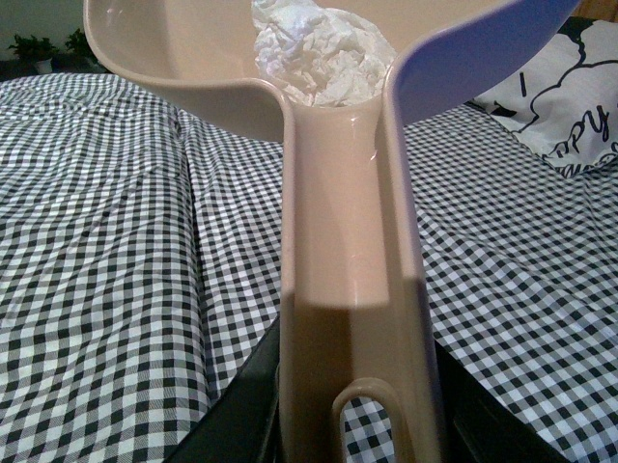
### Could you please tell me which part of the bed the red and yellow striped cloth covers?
The cloth in view is actually black and white checked, not red and yellow striped.

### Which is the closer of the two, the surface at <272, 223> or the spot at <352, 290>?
The spot at <352, 290>

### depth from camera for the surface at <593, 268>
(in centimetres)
53.0 cm

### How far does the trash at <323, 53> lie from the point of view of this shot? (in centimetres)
15.6 cm

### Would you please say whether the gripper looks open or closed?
It's hard to tell from this view

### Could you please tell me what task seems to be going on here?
Possibly picking up crumpled tissue

